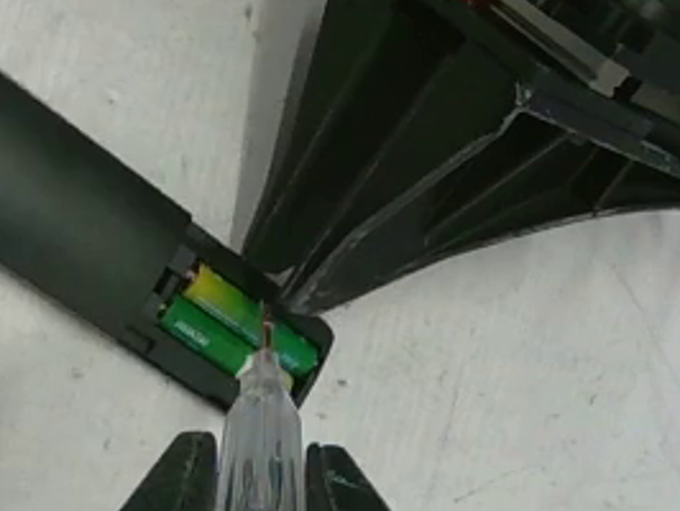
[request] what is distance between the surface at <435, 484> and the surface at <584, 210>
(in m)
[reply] 0.099 m
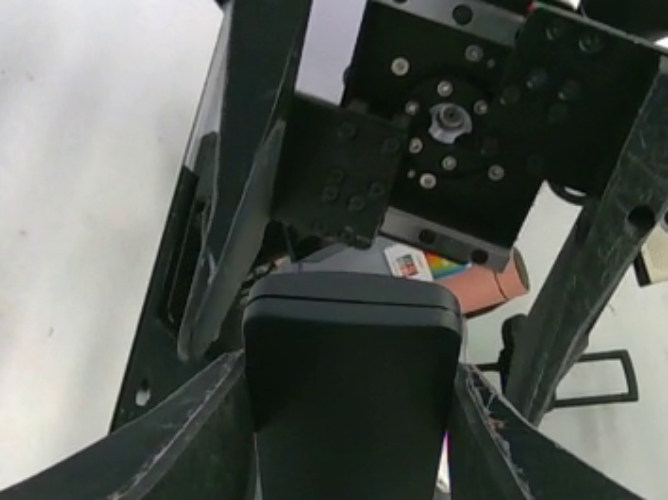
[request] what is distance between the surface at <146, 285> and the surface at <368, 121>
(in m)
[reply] 0.299 m
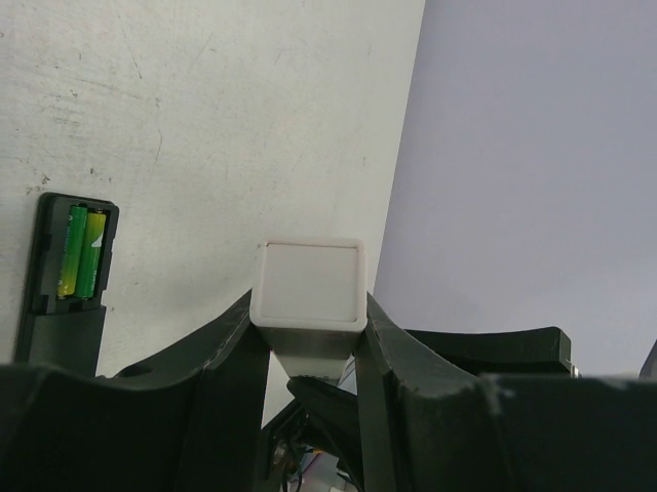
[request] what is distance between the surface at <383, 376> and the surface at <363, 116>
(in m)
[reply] 0.507 m
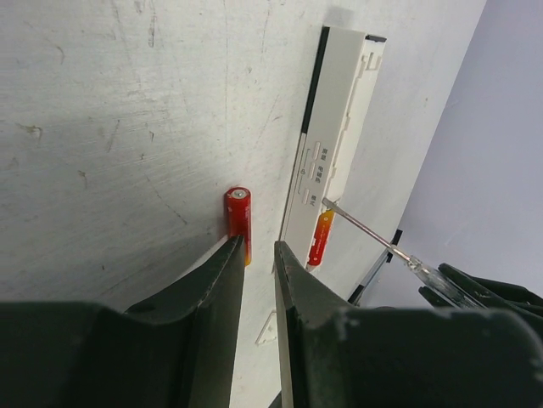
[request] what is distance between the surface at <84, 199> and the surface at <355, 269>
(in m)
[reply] 0.445 m
